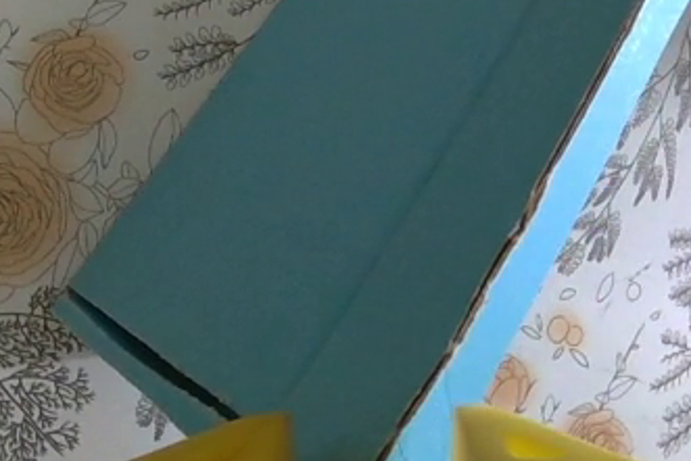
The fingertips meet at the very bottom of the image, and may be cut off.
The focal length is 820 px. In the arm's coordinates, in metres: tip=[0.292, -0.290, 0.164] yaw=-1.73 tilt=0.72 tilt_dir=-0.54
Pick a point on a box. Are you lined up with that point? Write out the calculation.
Box: at (458, 90)
Where the gripper would land if lowered vertically: (375, 450)
Error right in the picture: about 0.020 m
Error up in the picture: about 0.049 m
Picture right, in the arm's axes = (cos(yaw), sin(yaw)) = (cos(-1.73), sin(-1.73)) = (-0.159, -0.987)
Picture up, in the arm's axes = (-sin(yaw), cos(yaw)) = (0.987, -0.159)
Move = error right * picture right + error up * picture up = 0.020 * (-0.159, -0.987) + 0.049 * (0.987, -0.159) = (0.045, -0.028) m
Goal = tip + move = (0.292, -0.290) + (0.045, -0.028) = (0.337, -0.318) m
Distance to move = sqrt(0.045^2 + (-0.028)^2) = 0.053 m
Lined up (within 0.02 m)? 0.053 >= 0.02, so no
